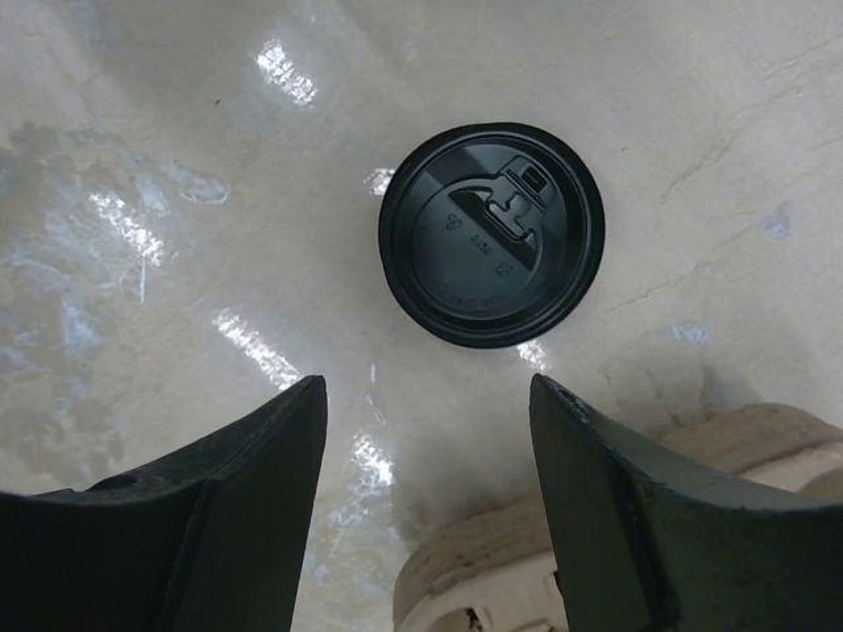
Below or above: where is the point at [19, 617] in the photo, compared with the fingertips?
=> below
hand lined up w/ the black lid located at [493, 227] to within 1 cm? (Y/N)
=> N
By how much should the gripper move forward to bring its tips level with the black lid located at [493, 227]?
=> 9.0 cm
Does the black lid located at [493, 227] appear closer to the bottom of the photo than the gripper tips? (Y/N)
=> N
